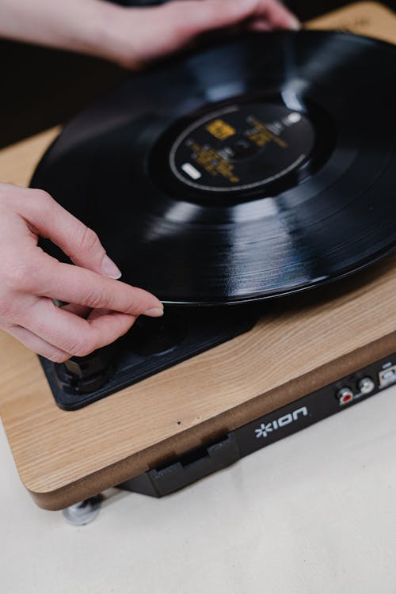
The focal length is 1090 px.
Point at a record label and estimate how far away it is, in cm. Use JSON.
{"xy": [242, 147], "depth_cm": 73.6}
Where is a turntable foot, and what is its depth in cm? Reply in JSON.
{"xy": [83, 511], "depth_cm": 65.0}
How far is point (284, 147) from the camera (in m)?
0.73
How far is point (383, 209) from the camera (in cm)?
64.2
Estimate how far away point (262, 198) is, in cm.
68.3
